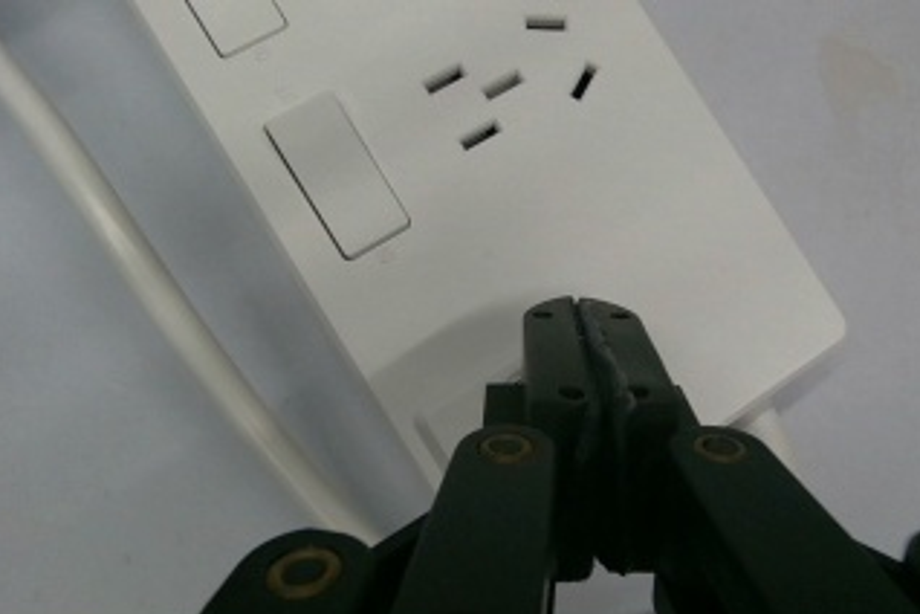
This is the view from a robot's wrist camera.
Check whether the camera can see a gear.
Nope
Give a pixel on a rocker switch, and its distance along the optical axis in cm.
337,175, 11.3 cm
